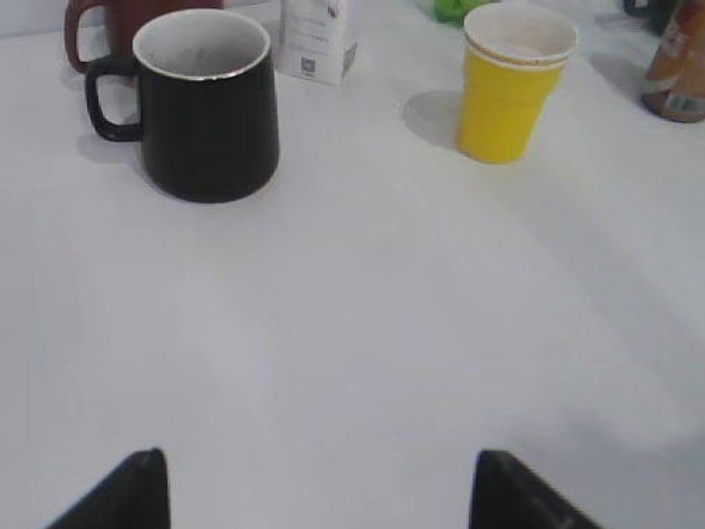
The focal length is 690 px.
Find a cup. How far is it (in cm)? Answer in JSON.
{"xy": [206, 127], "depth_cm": 40.2}
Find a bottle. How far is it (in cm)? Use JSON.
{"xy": [700, 56], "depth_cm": 47.8}
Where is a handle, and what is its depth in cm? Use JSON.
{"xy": [106, 66], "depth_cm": 41.6}
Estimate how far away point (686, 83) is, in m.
0.494
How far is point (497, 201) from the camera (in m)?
0.450
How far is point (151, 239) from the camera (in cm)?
41.7
